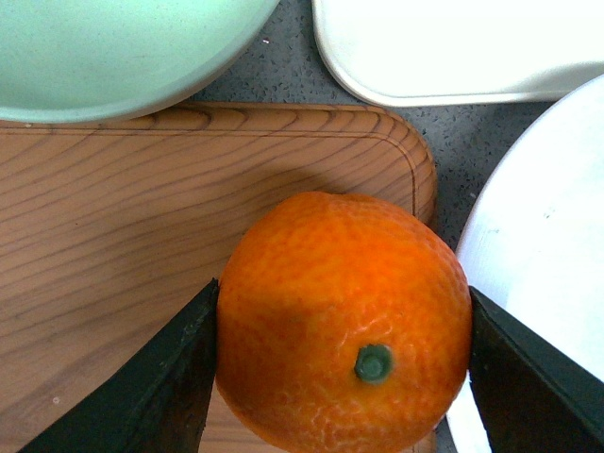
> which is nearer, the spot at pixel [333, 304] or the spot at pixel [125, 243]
the spot at pixel [333, 304]
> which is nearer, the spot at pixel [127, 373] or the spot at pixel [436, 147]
the spot at pixel [127, 373]
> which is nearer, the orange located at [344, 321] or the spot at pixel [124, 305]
the orange located at [344, 321]
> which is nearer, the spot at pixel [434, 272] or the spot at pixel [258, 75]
the spot at pixel [434, 272]
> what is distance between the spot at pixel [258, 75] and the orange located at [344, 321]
11.4 cm
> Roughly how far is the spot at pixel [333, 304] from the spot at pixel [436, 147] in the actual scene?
11.5 cm
